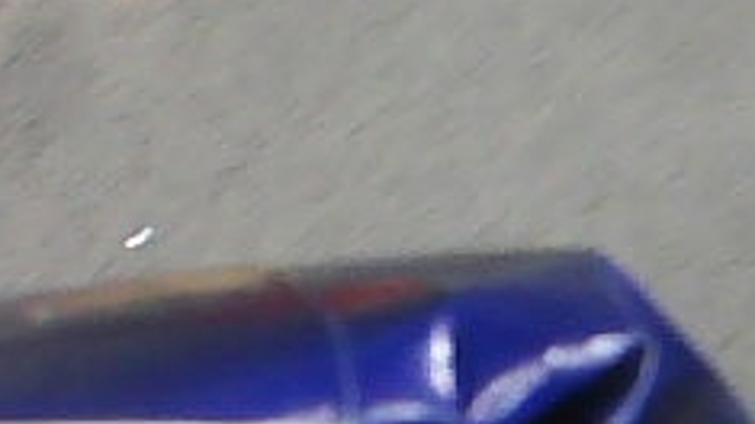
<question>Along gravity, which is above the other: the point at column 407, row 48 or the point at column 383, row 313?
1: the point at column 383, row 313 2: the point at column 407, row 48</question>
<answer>1</answer>
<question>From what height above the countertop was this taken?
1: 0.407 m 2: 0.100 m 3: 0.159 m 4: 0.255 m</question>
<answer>1</answer>
